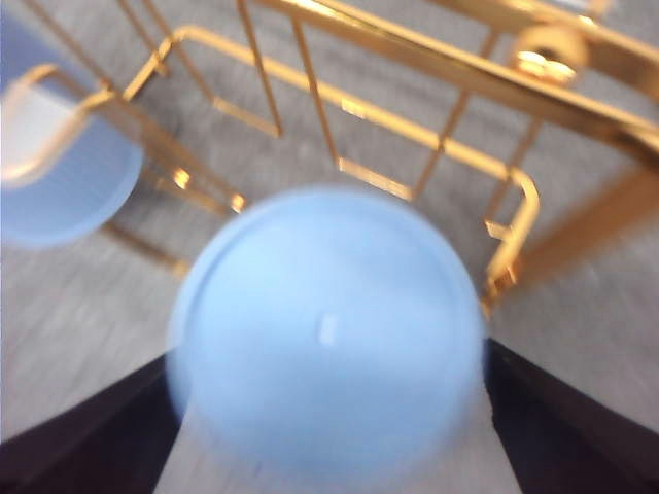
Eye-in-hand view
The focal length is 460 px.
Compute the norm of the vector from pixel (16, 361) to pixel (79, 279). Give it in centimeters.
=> Approximately 5.1 cm.
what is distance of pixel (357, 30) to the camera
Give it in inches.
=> I'd say 3.9 in.
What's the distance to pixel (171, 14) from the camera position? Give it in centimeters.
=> The camera is 28.4 cm from pixel (171, 14).
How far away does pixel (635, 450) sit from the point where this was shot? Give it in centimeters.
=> 7.5 cm.
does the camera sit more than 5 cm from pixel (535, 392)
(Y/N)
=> Y
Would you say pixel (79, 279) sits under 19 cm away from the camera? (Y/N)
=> N
